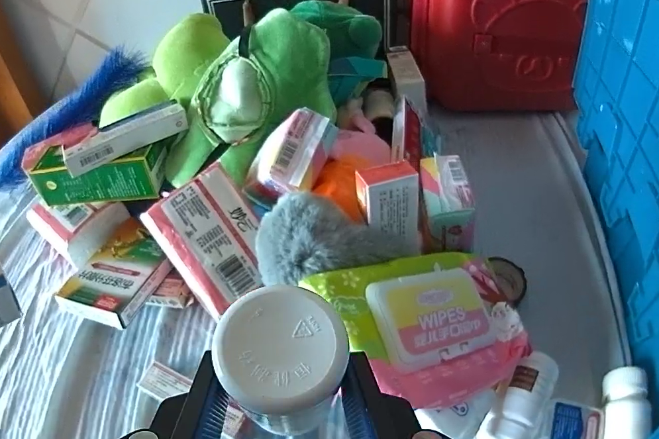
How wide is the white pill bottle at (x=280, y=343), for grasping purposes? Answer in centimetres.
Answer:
Around 3.3 cm across.
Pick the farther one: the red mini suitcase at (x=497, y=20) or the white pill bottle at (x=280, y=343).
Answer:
The red mini suitcase.
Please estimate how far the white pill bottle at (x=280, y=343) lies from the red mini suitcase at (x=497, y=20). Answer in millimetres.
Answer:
The distance is about 503 mm.
